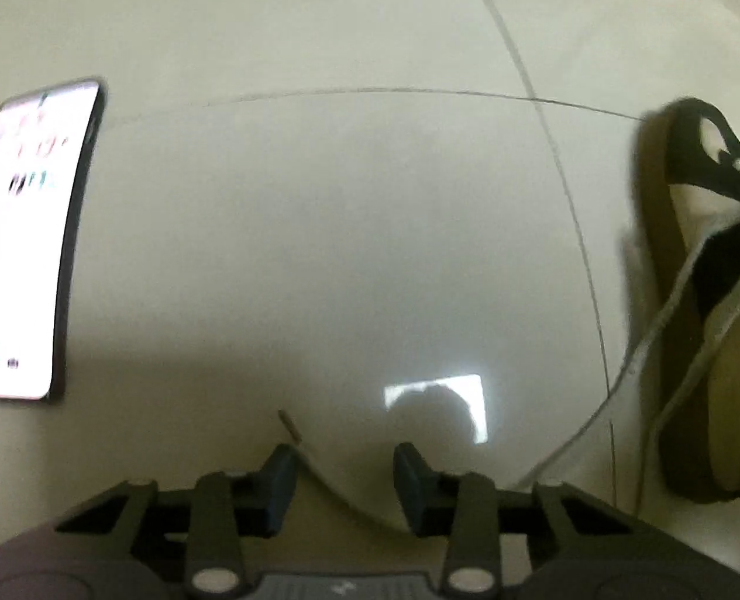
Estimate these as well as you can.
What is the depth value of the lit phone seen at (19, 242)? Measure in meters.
approximately 0.174 m
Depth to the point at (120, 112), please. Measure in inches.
approximately 7.8 in
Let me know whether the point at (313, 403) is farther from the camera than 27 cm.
nope
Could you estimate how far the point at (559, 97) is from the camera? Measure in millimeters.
approximately 246 mm
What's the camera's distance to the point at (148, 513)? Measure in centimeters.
approximately 7.5 cm
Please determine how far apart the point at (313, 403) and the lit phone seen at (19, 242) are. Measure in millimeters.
approximately 176 mm
